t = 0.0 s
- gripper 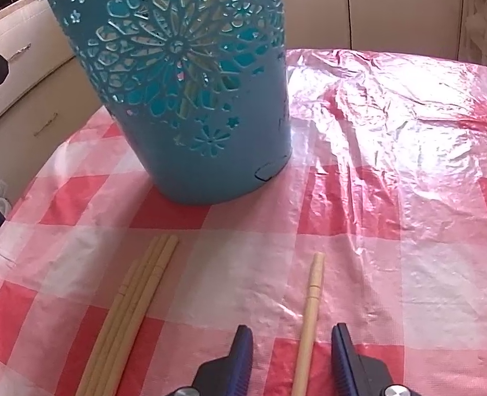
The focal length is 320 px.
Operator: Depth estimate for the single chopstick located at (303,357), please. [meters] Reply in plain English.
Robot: The depth of the single chopstick located at (303,357) is 0.114 m.
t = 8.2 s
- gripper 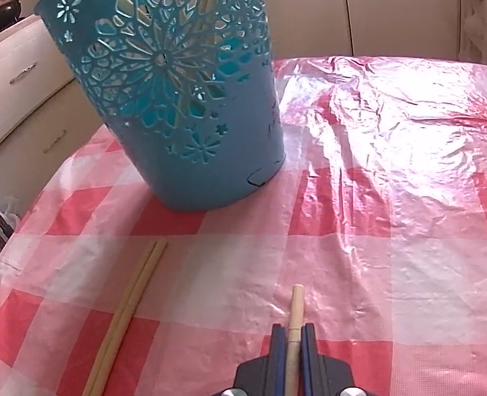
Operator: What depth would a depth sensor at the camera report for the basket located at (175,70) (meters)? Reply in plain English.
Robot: The distance between the lens and the basket located at (175,70) is 0.139 m.
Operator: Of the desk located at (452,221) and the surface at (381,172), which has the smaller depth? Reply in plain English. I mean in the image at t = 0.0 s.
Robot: Between the desk located at (452,221) and the surface at (381,172), the one more in the foreground is the desk located at (452,221).
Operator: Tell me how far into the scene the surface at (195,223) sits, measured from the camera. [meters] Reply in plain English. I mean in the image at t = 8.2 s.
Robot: Seen from the camera, the surface at (195,223) lies at a depth of 0.197 m.
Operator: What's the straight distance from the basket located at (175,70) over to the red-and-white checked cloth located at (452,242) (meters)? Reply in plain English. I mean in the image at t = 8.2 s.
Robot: The basket located at (175,70) and the red-and-white checked cloth located at (452,242) sit about 0.155 m from each other.
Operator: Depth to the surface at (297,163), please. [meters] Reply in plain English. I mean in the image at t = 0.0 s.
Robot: The surface at (297,163) lies at roughly 0.205 m from the camera.
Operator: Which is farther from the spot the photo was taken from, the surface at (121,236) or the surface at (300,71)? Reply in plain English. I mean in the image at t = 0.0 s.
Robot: Comparing how far the surface at (121,236) and the surface at (300,71) are from the camera, the farther is the surface at (300,71).
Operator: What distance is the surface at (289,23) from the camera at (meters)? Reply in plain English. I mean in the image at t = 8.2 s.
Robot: The surface at (289,23) lies at roughly 0.994 m from the camera.
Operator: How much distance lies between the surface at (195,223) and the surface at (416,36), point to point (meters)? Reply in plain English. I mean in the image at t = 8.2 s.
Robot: The 3D distance between the surface at (195,223) and the surface at (416,36) comes to 1.032 m.
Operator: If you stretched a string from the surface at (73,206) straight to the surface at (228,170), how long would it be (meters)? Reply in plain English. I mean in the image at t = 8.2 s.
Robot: distance from the surface at (73,206) to the surface at (228,170) is roughly 0.169 m
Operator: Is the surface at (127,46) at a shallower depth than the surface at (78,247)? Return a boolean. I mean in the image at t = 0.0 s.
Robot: True
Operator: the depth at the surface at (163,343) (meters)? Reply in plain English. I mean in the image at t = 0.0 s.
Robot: The z-distance from the camera to the surface at (163,343) is 0.135 m.
